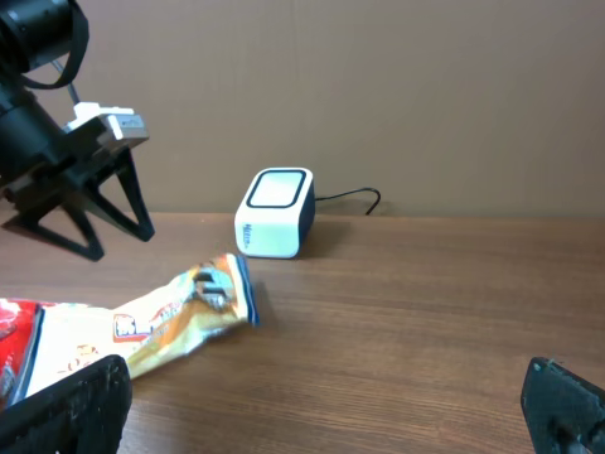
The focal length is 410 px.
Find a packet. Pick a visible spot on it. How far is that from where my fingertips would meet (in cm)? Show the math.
Where the fingertips would meet: pixel (325, 376), depth ≈ 9.5 cm
Packet: pixel (163, 323), depth ≈ 36.2 cm
Ahead = object depth - fingertip depth = 36.2 - 9.5 = 26.7 cm
Right of the fingertips ≈ -14.4 cm
Down from the fingertips ≈ 5.2 cm
Distance = sqrt(ahead^2 + right^2 + down^2) = sqrt(26.7^2 + (-14.4)^2 + 5.2^2) = 30.8 cm
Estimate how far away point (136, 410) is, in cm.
32.8
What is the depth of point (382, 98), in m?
0.570
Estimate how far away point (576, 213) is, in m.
0.567
